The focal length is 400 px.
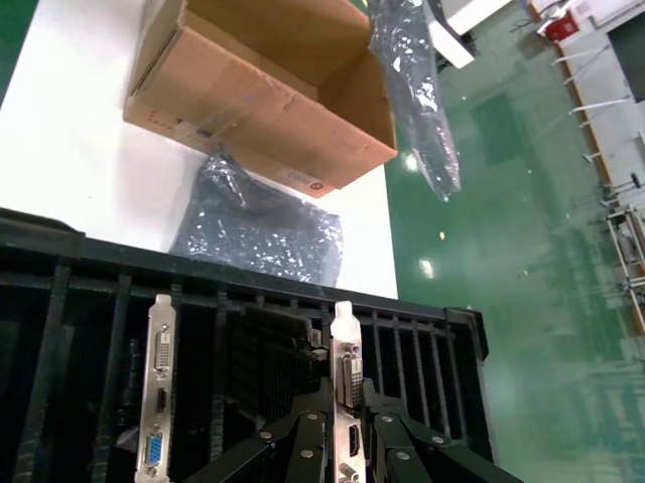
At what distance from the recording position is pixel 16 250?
8.93 inches

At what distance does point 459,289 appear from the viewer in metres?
2.463

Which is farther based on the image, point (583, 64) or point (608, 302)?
point (583, 64)

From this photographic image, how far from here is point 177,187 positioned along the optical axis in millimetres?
483

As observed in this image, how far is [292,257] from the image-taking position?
539 millimetres

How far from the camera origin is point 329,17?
1.956 feet

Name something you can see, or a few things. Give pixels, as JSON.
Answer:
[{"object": "bracket", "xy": [343, 338]}, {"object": "dark board", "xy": [263, 353]}]

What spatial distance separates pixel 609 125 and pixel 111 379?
7.485 m

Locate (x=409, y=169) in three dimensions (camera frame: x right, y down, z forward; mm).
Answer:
(532, -467, 2471)

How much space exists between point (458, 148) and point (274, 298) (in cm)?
302.3

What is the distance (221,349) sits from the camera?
12.47 inches

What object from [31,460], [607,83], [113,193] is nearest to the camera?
[31,460]

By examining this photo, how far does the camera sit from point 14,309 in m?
0.288

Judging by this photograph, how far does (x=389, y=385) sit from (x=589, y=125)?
7292 millimetres

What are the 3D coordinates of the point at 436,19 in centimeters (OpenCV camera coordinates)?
(81.0, -162.3, 282.5)

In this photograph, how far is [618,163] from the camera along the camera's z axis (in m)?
5.823

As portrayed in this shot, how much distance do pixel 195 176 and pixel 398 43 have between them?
34.0cm

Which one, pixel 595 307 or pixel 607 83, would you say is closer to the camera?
pixel 595 307
